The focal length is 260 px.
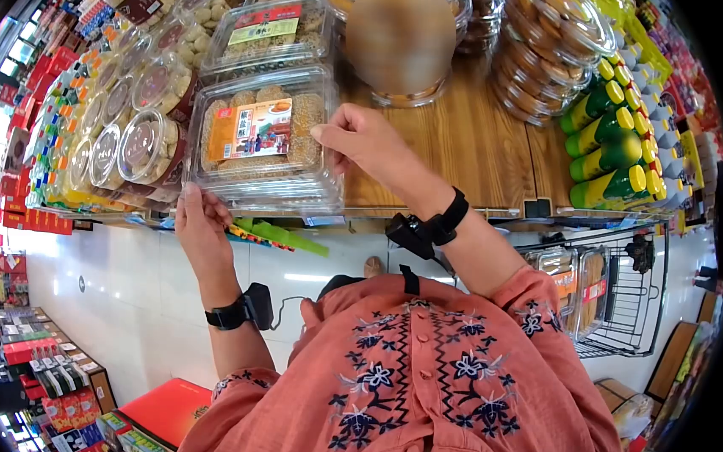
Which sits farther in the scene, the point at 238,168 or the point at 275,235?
the point at 275,235

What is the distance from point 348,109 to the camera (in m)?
0.289

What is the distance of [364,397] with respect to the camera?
0.172 m

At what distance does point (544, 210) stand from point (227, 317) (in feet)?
2.332

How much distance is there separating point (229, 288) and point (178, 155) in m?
0.208

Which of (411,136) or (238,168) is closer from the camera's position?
(238,168)

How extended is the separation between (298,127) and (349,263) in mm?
1116

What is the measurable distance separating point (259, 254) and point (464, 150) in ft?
4.040

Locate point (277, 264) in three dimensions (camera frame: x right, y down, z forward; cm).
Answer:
(-47.2, 22.0, 141.4)

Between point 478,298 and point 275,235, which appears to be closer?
point 478,298

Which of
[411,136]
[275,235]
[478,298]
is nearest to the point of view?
[478,298]

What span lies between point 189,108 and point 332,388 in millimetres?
444

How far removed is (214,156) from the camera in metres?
0.302

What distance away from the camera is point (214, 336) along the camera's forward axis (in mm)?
312

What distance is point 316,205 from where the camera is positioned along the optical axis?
0.525 metres

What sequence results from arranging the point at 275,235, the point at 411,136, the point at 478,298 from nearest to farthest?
the point at 478,298
the point at 411,136
the point at 275,235

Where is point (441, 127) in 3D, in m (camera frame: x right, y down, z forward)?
(0.190, -0.227, 0.559)

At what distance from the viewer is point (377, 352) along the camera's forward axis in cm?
22.3

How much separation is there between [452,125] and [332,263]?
969 millimetres

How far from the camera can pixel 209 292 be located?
0.991 ft

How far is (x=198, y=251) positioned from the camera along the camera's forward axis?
290 mm

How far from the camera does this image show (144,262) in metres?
1.373

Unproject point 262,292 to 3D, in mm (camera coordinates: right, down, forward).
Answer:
(-137, 95, 339)
